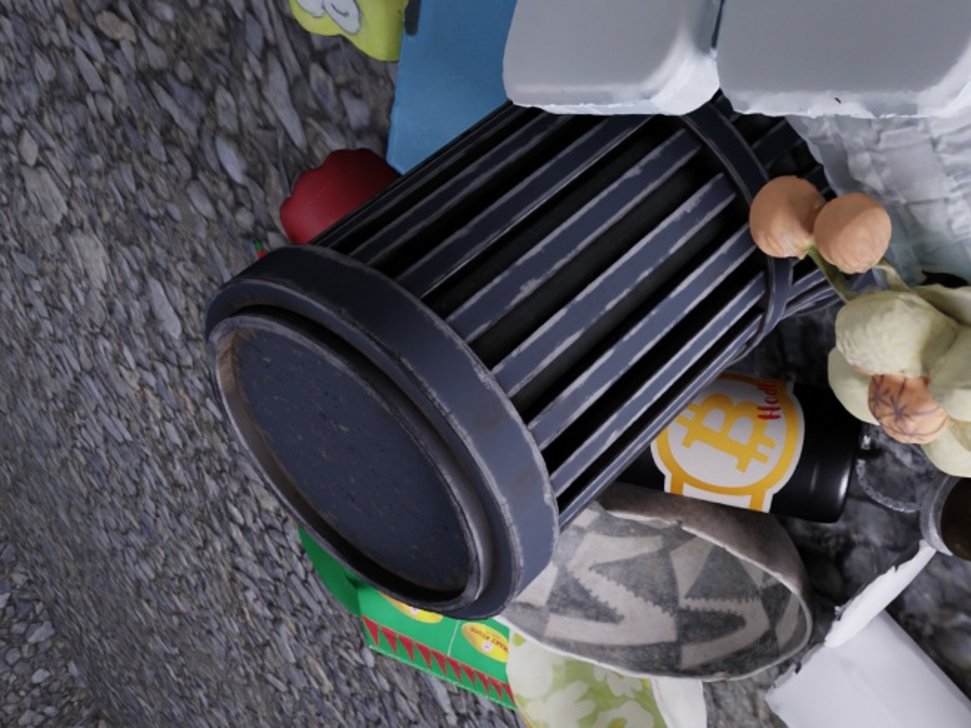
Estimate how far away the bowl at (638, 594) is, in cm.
70.6
